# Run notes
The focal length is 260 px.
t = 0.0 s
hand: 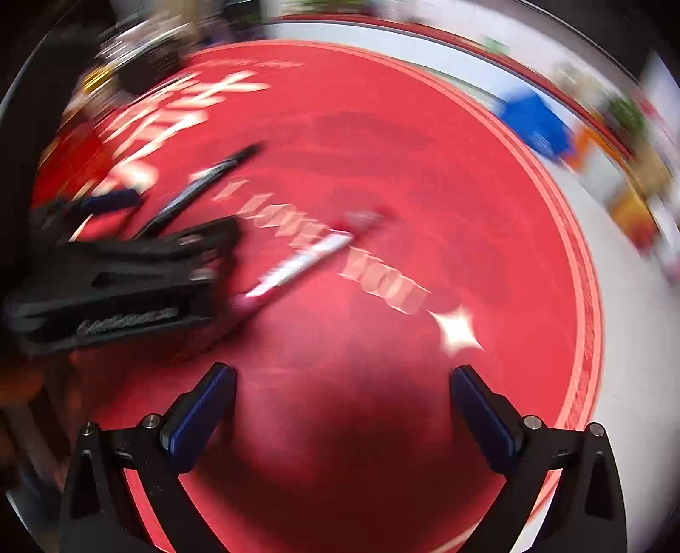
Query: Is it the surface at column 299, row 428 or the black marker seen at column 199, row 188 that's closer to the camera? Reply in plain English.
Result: The surface at column 299, row 428 is closer.
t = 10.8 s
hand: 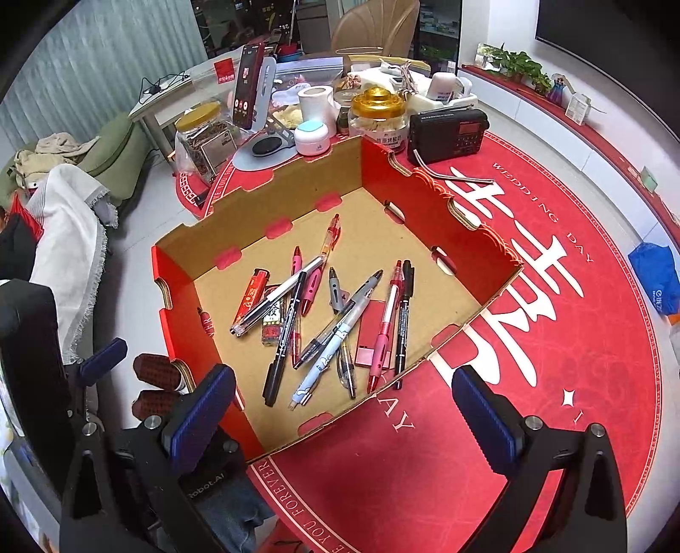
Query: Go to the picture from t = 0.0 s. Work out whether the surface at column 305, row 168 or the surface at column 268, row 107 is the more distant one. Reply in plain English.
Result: The surface at column 268, row 107 sits farther back.
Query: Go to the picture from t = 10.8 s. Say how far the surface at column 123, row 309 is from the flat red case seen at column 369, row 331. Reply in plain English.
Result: Straight line: 112.4 centimetres.
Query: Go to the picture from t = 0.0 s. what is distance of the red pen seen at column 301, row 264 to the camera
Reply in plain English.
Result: 13.3 centimetres, roughly.
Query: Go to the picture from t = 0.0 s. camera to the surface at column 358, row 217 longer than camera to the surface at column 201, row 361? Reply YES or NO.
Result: YES
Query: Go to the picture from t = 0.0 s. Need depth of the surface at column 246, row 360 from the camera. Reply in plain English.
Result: Around 11.5 centimetres.
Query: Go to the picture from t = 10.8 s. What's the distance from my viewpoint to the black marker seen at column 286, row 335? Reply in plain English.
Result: I'd say 24.9 centimetres.
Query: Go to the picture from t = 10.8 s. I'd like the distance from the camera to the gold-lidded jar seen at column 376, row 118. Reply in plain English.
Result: Approximately 34.3 centimetres.
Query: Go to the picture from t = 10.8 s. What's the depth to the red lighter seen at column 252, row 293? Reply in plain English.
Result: 28.2 centimetres or so.
